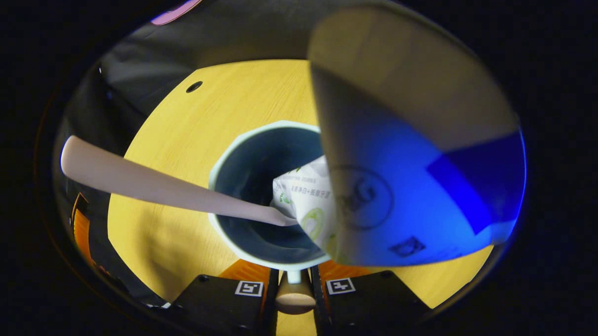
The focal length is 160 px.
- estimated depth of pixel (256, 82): 26.9 centimeters
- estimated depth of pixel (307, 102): 22.7 centimeters
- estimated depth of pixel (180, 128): 24.2 centimeters
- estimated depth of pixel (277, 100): 23.6 centimeters
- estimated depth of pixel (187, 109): 26.7 centimeters
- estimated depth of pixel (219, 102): 25.6 centimeters
